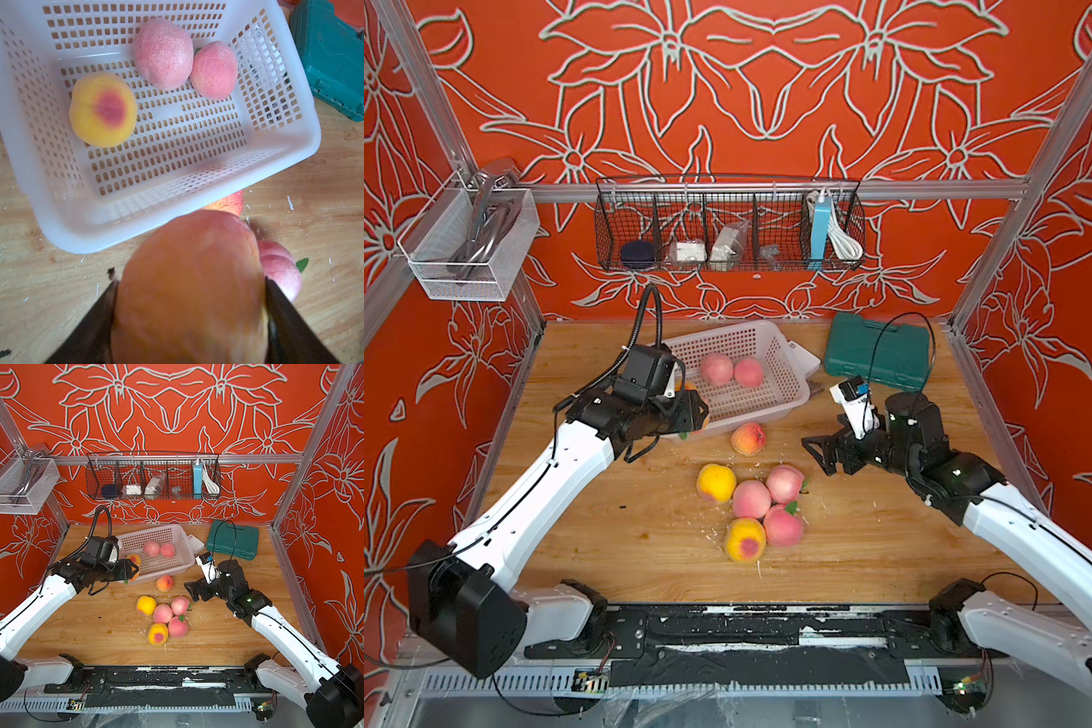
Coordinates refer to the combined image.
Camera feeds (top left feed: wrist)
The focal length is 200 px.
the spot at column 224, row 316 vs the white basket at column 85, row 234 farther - the white basket at column 85, row 234
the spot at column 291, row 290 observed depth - 271 millimeters
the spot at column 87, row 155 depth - 270 millimeters
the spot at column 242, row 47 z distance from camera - 327 millimeters
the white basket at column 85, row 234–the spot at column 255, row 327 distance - 147 millimeters
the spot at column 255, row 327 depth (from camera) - 74 millimeters
